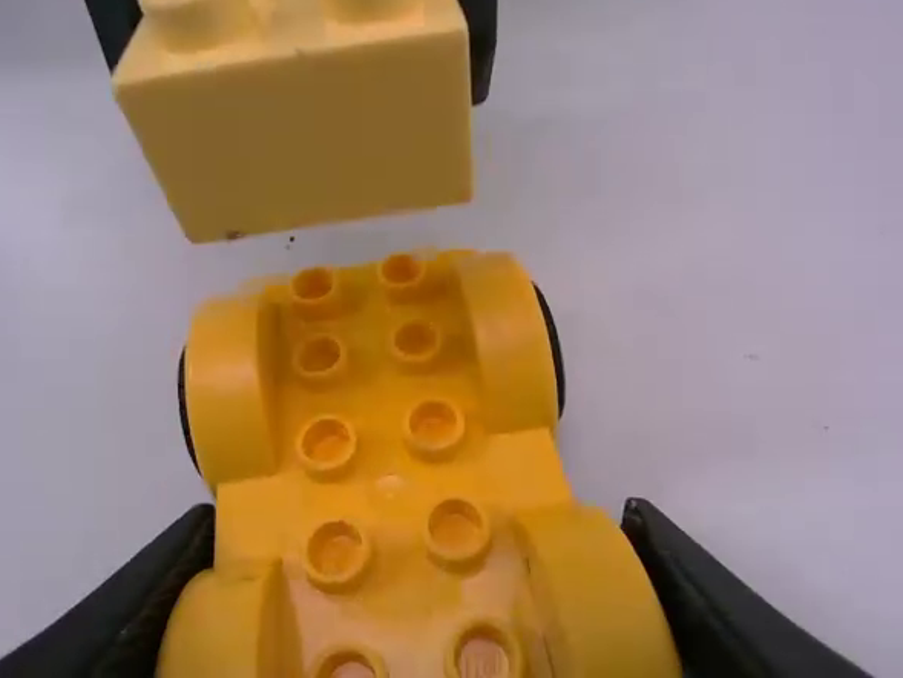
Operator: In the gripper's frame of reference, is the yellow chassis seen at (x=390, y=465) up or down from the jaws' axis, and how much? (in cm) Use signs: + is down.
Robot: -1.6
